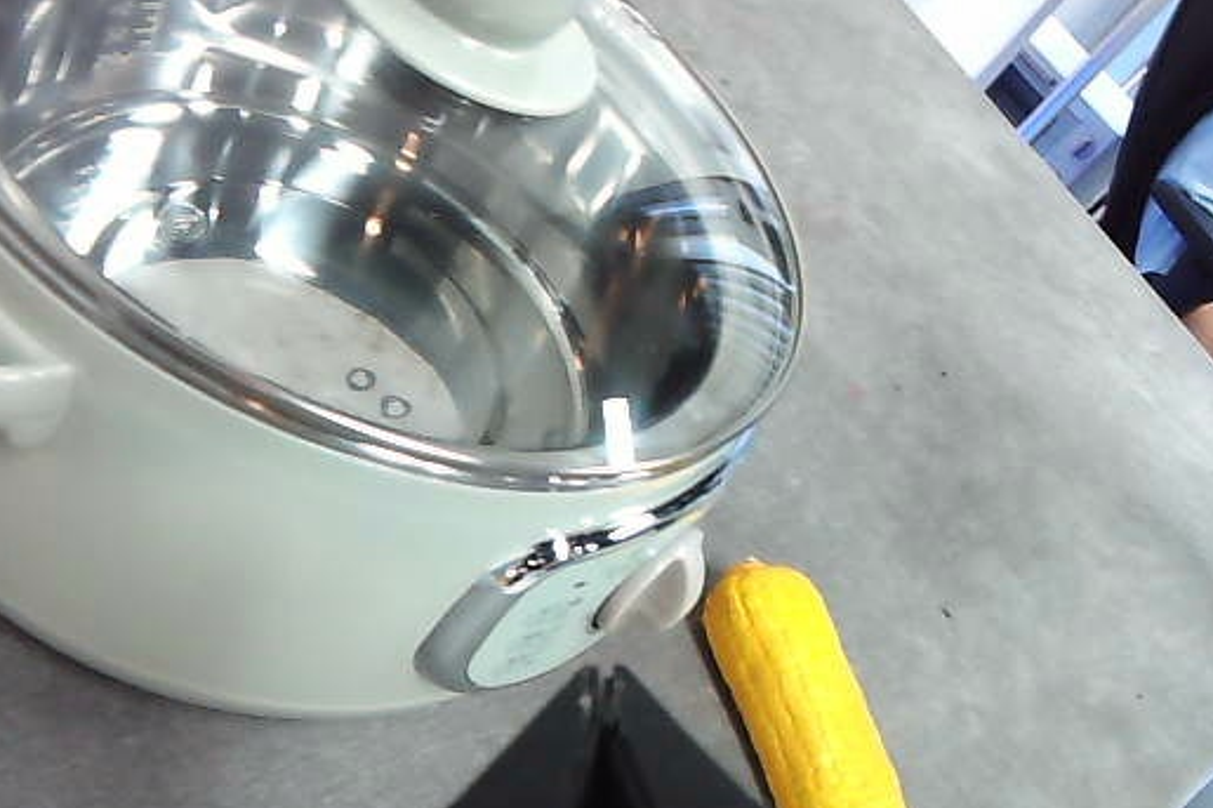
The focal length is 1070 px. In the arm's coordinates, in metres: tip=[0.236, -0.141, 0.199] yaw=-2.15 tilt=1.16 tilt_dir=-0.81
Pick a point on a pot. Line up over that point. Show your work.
Pot: pixel (314, 338)
Where the gripper would land: below the picture
Offset right in the picture ≈ -0.030 m
Offset up in the picture ≈ 0.231 m
Picture right, in the arm's axes = (cos(yaw), sin(yaw)) = (cos(-2.15), sin(-2.15)) = (-0.547, -0.837)
Picture up, in the arm's axes = (-sin(yaw), cos(yaw)) = (0.837, -0.547)
Move = offset right × picture right + offset up × picture up = -0.030 × (-0.547, -0.837) + 0.231 × (0.837, -0.547) = (0.210, -0.101) m
Target = tip + move = (0.236, -0.141) + (0.210, -0.101) = (0.446, -0.242) m
Length of the move = √(0.210² + (-0.101)²) = 0.233 m
Lined up before moving (within 0.02 m)? 0.233 ≥ 0.02, so no
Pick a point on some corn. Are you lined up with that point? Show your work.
Corn: pixel (769, 627)
Where the gripper would land: below the picture
Offset right in the picture ≈ 0.149 m
Offset up in the picture ≈ 0.156 m
Picture right, in the arm's axes = (cos(yaw), sin(yaw)) = (cos(-2.15), sin(-2.15)) = (-0.547, -0.837)
Picture up, in the arm's axes = (-sin(yaw), cos(yaw)) = (0.837, -0.547)
Move = offset right × picture right + offset up × picture up = 0.149 × (-0.547, -0.837) + 0.156 × (0.837, -0.547) = (0.049, -0.210) m
Target = tip + move = (0.236, -0.141) + (0.049, -0.210) = (0.285, -0.351) m
Length of the move = √(0.049² + (-0.210)²) = 0.216 m
Lined up (within 0.02 m)? 0.216 ≥ 0.02, so no
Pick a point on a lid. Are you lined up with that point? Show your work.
Lid: pixel (387, 180)
Where the gripper would land: below the picture
Offset right in the picture ≈ -0.025 m
Offset up in the picture ≈ 0.275 m
Picture right, in the arm's axes = (cos(yaw), sin(yaw)) = (cos(-2.15), sin(-2.15)) = (-0.547, -0.837)
Picture up, in the arm's axes = (-sin(yaw), cos(yaw)) = (0.837, -0.547)
Move = offset right × picture right + offset up × picture up = -0.025 × (-0.547, -0.837) + 0.275 × (0.837, -0.547) = (0.244, -0.130) m
Target = tip + move = (0.236, -0.141) + (0.244, -0.130) = (0.480, -0.271) m
Length of the move = √(0.244² + (-0.130)²) = 0.276 m
Lined up (within 0.02 m)? 0.276 ≥ 0.02, so no
